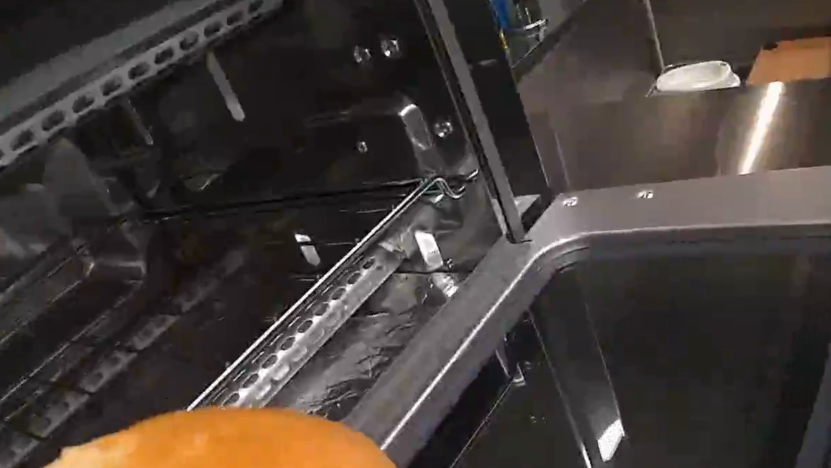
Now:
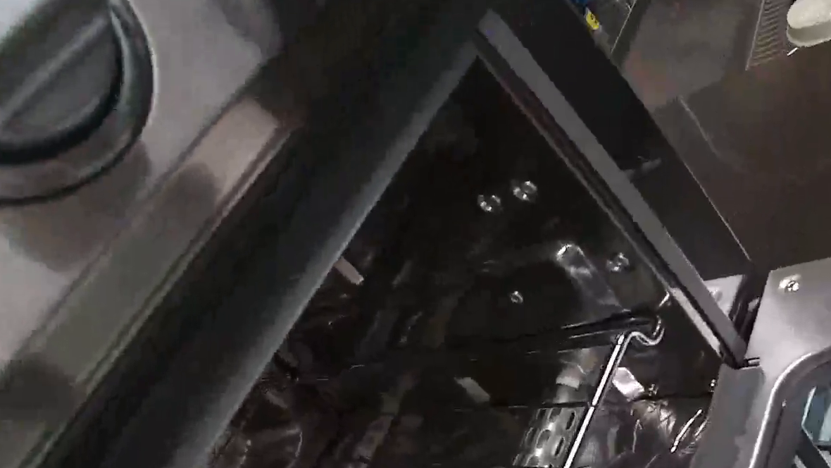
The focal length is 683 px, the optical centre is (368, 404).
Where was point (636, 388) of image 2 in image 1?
[437, 258]
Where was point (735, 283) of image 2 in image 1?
[532, 199]
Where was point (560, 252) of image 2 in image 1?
[404, 111]
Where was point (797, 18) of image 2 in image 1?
[666, 84]
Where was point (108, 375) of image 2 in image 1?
out of view
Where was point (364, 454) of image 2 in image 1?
[198, 295]
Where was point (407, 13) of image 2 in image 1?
out of view
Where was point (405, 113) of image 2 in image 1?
out of view
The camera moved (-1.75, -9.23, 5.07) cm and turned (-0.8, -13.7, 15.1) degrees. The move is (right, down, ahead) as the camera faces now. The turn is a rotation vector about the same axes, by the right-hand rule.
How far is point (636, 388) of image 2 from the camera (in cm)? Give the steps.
In image 1: (437, 258)
Lens distortion: small
Without the rotation = (437, 258) rotated by (0.8, 13.7, -15.1) degrees = (563, 205)
Disparity in y = 205 - 388 = -183 px
Pixels from centre = 205 - 404 = -199 px
Depth = (focal length × move down - pixels from centre × move ahead) / disparity = (683 × (-9.23) - (-199) × 5.07) / (-183) = (-6304.09 - (-1008.93)) / (-183) = -5295.16 / (-183) = 28.9 cm
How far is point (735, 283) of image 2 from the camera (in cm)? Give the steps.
In image 1: (532, 199)
Lens distortion: too large to triangulate
Depth ≈ 26.7 cm
